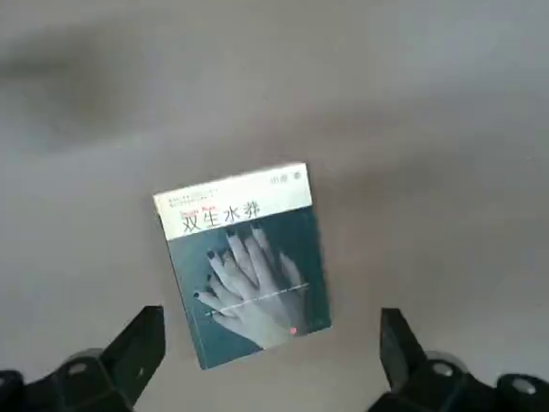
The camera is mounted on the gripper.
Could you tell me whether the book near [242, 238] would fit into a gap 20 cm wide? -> yes
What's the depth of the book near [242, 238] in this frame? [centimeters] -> 41.2 cm
